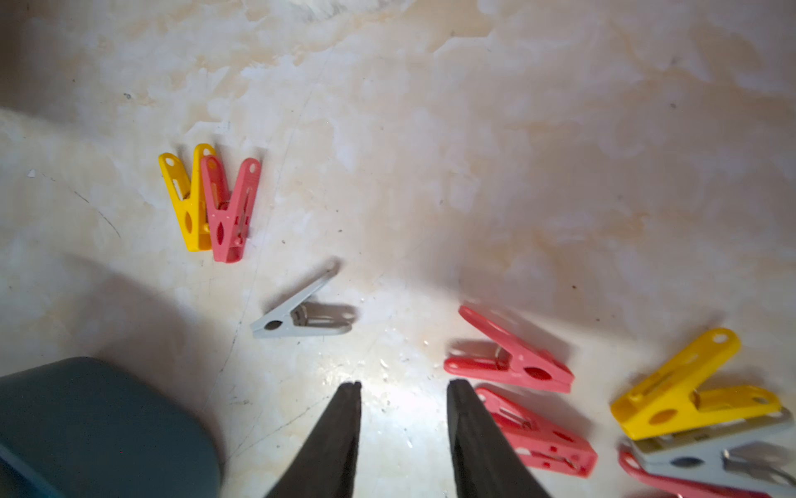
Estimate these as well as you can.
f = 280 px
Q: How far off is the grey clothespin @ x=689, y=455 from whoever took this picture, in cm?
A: Along the camera's viewing axis, the grey clothespin @ x=689, y=455 is 11.6 cm out.
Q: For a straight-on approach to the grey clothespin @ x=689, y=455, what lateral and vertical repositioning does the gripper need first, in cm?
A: Centering the claw on the grey clothespin @ x=689, y=455 means moving it 11.6 cm right and 3.7 cm down.
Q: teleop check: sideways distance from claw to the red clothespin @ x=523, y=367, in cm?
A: With respect to the gripper tips, the lateral displacement of the red clothespin @ x=523, y=367 is 5.0 cm right.
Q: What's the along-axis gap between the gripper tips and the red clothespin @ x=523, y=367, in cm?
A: For the fingertips to be even with the red clothespin @ x=523, y=367, the arm must advance 2.8 cm.
